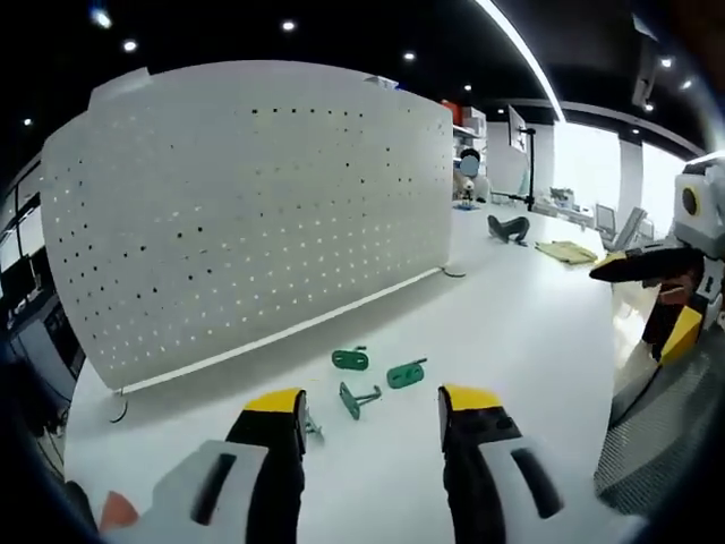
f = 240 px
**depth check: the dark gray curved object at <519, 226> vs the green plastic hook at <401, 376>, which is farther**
Farther: the dark gray curved object

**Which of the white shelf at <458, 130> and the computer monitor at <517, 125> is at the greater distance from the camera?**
Probably the white shelf.

